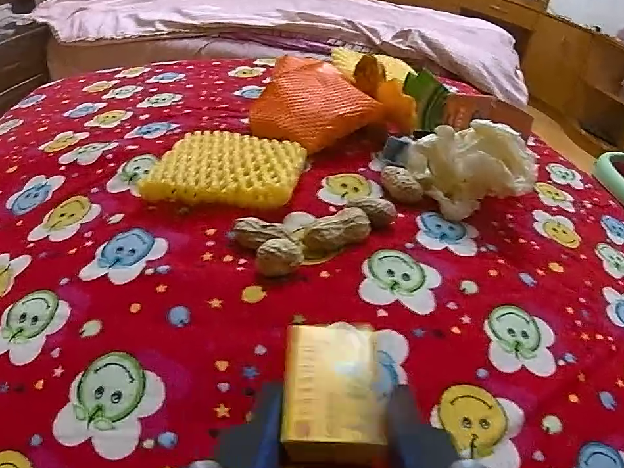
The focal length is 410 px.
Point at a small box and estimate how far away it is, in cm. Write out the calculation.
Position in the image: (335, 392)
Edges: (283, 390), (383, 395)
Apparent size = sqrt((383 - 283)^2 + (395 - 390)^2) = 100 px
Actual size ≈ 2.8 cm
Distance from the camera = focal length * actual size / apparent size = 410 * 2.8 / 100 = 11.5 cm
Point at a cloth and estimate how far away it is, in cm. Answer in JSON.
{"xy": [189, 316], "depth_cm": 14.4}
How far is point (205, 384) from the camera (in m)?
0.126
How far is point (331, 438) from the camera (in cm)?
10.3
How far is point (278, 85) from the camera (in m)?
0.235
